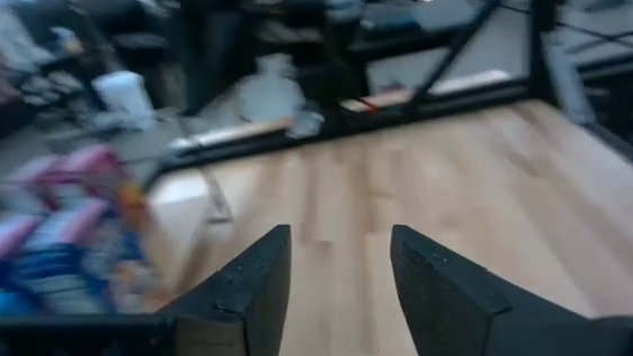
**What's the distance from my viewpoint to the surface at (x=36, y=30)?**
361.0cm.

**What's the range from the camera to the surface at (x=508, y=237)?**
38.0cm.

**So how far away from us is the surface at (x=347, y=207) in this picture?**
49.5cm.

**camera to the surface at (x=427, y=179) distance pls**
50.3cm.

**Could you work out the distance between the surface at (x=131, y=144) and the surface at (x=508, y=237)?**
398.7cm.

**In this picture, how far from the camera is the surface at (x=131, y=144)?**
372.6cm.

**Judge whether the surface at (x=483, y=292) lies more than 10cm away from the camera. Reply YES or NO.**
NO.

